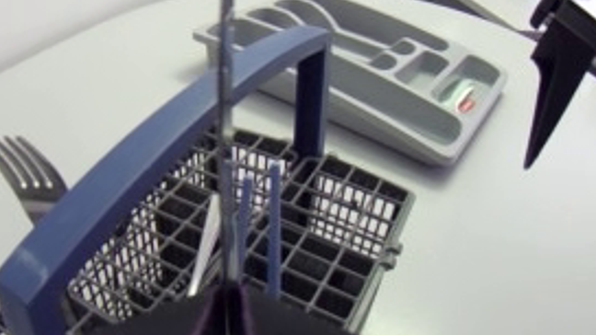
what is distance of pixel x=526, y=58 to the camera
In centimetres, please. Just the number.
81.7

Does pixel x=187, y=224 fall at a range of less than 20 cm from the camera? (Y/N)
N

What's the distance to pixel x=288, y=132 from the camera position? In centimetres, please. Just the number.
55.1

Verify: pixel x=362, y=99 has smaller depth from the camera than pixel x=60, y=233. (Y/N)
N

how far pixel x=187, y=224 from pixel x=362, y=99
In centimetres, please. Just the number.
39.0

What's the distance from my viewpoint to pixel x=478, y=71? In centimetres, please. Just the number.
69.2

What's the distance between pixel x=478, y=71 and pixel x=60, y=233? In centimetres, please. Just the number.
67.7

